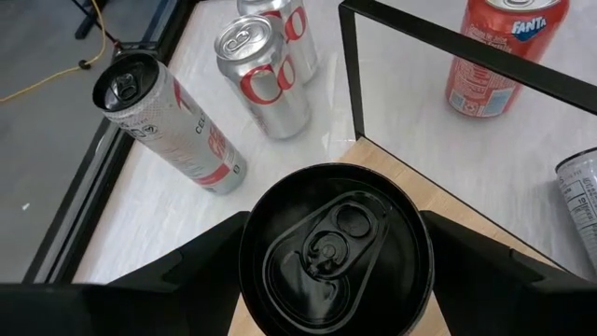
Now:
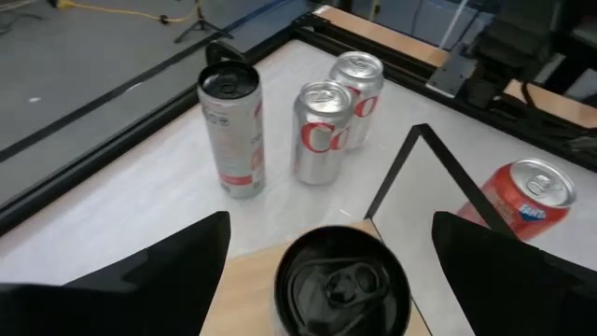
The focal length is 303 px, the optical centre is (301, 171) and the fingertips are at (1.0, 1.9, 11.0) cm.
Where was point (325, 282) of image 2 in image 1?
[304, 256]
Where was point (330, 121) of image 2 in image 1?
[263, 61]
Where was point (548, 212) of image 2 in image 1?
[545, 15]
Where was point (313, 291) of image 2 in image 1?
[299, 278]
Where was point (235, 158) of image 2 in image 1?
[192, 157]
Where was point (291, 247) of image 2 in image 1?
[246, 232]
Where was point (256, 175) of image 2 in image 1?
[229, 160]
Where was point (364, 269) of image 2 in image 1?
[347, 208]
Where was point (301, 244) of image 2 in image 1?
[259, 223]
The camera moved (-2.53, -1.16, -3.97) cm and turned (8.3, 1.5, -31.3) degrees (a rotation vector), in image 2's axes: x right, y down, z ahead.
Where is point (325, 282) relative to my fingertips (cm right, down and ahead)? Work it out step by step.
In image 1: (304, 256)
Lens distortion: small
With the camera's turn undone = (304, 256) rotated by (-8.3, -1.5, 31.3) degrees = (237, 290)
Parallax in x = 237 - 325 = -88 px
Pixels from centre = 237 - 301 = -64 px
Depth = (focal length * move right - pixels from centre * move ahead) / parallax = (303 * (-2.53) - (-64) * (-3.97)) / (-88) = (-766.59 - 254.08) / (-88) = -1020.67 / (-88) = 11.6 cm
Right of the camera = (x - centre x) * depth / focal length = (325 - 301) * 11.6 / 303 = 0.9 cm
Down from the camera = (y - centre y) * depth / focal length = (282 - 171) * 11.6 / 303 = 4.2 cm
Offset = (right, down, depth) - fingertips = (0.9, 4.2, 11.6) - (1.0, 1.9, 11.0) = (-0.1, 2.3, 0.6) cm
Between the fingers? no
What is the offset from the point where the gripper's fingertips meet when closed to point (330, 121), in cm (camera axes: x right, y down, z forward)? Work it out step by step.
In image 1: (263, 61)
Lens distortion: small
With the camera's turn undone = (263, 61) rotated by (-8.3, -1.5, 31.3) degrees = (306, 101)
Parallax in x = 306 - 330 = -24 px
Pixels from centre = 306 - 301 = 5 px
Depth = (focal length * move right - pixels from centre * move ahead) / parallax = (303 * (-2.53) - 5 * (-3.97)) / (-24) = (-766.59 - (-19.85)) / (-24) = -746.74 / (-24) = 31.1 cm
Right of the camera = (x - centre x) * depth / focal length = (330 - 301) * 31.1 / 303 = 3.0 cm
Down from the camera = (y - centre y) * depth / focal length = (121 - 171) * 31.1 / 303 = -5.1 cm
Offset = (right, down, depth) - fingertips = (3.0, -5.1, 31.1) - (1.0, 1.9, 11.0) = (2.0, -7.0, 20.1) cm
Between the fingers? no
